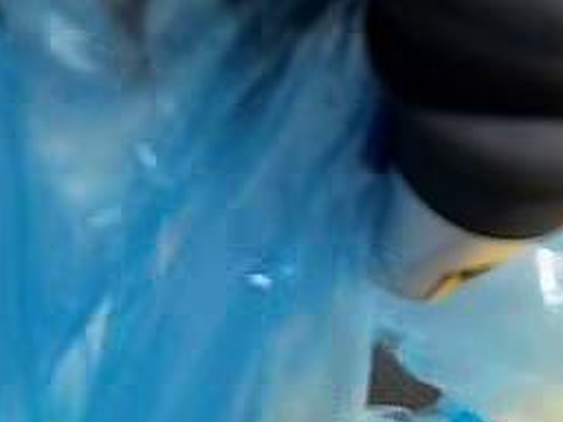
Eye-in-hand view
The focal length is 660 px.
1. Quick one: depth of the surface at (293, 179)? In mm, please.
93 millimetres
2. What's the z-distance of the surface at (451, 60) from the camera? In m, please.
0.059 metres
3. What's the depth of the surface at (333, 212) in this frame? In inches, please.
3.7 inches
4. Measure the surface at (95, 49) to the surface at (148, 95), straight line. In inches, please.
0.4 inches
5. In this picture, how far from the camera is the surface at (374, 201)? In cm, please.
9.1 centimetres
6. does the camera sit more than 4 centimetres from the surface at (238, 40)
Yes
